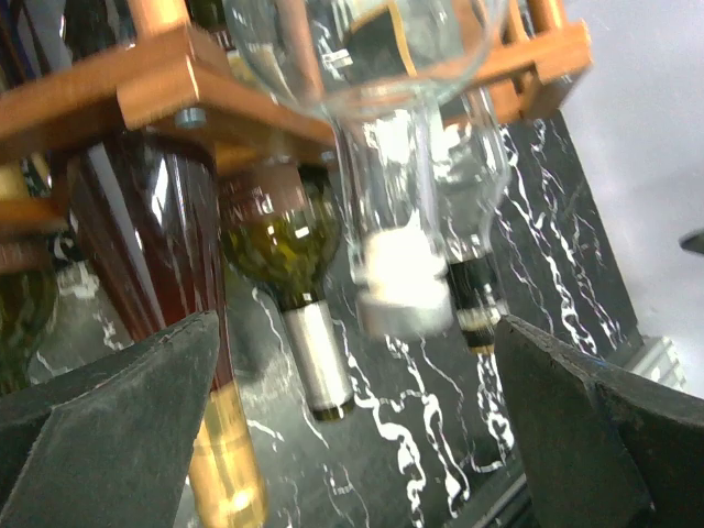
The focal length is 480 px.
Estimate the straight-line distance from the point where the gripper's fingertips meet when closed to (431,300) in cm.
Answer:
2.9

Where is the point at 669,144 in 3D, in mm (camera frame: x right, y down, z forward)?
(347, -130, 508)

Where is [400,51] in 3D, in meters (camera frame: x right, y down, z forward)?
(0.015, -0.063, 0.140)

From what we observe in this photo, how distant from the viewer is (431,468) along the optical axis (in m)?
0.42

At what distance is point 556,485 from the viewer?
0.10 metres

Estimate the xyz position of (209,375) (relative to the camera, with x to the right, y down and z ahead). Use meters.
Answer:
(-0.042, 0.033, 0.141)

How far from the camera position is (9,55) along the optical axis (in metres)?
0.16

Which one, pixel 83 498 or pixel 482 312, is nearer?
pixel 83 498

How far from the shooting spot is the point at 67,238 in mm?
297

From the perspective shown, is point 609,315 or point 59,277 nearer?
point 59,277

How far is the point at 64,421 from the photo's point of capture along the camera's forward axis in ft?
0.24

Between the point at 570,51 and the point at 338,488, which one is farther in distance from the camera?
the point at 338,488

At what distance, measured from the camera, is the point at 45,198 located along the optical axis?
0.19 meters

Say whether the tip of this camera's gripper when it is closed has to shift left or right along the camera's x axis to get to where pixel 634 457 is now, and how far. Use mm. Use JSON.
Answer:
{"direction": "right", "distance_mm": 43}

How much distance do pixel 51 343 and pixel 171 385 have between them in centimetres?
22.2

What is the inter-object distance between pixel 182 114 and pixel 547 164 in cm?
50.6

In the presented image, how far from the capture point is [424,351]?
0.42m

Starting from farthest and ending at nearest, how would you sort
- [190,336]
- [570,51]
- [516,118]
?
[516,118] → [570,51] → [190,336]

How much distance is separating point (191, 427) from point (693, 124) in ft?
1.85

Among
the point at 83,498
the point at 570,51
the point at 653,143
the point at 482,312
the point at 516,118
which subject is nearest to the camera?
the point at 83,498

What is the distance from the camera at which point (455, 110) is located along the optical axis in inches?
9.07

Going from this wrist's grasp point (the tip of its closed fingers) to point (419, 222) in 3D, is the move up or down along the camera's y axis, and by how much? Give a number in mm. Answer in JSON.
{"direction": "up", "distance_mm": 33}

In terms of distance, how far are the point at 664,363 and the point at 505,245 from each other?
1.086ft

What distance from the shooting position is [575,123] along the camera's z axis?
22.28 inches

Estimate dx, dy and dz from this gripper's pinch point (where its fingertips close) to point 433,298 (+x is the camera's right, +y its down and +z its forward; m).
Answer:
(0.027, -0.007, 0.011)

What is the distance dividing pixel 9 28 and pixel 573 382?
0.634ft

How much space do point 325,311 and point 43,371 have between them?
0.17 m
